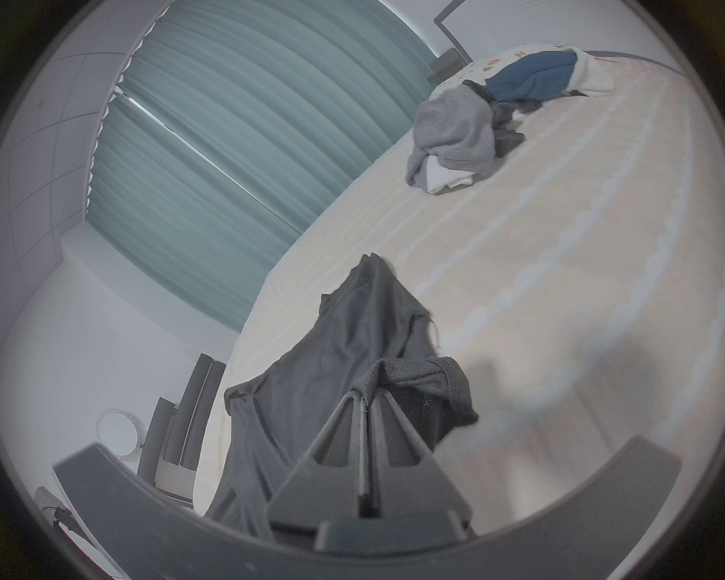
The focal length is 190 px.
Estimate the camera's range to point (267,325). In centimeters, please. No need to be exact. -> Depth: 61 centimeters.
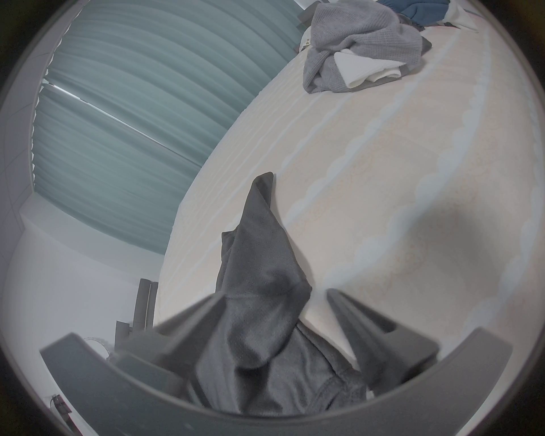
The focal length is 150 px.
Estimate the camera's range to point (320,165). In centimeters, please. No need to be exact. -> Depth: 14 centimeters.
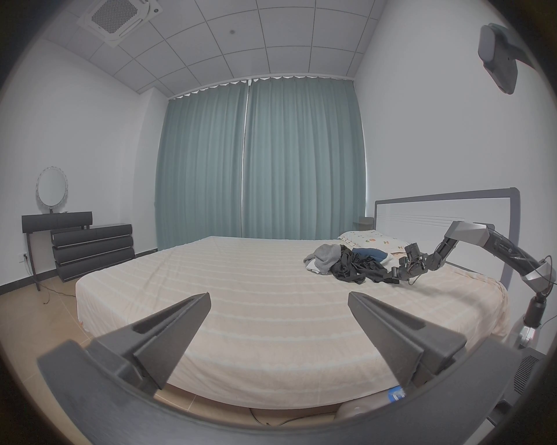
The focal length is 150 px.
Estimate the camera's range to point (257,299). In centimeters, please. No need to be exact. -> Depth: 50 centimeters.
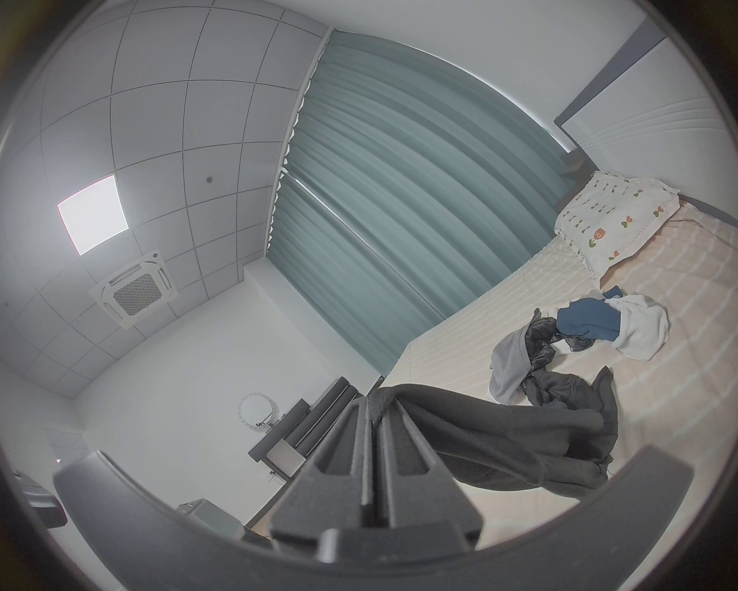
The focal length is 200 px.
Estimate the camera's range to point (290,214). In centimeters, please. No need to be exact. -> Depth: 243 centimeters.
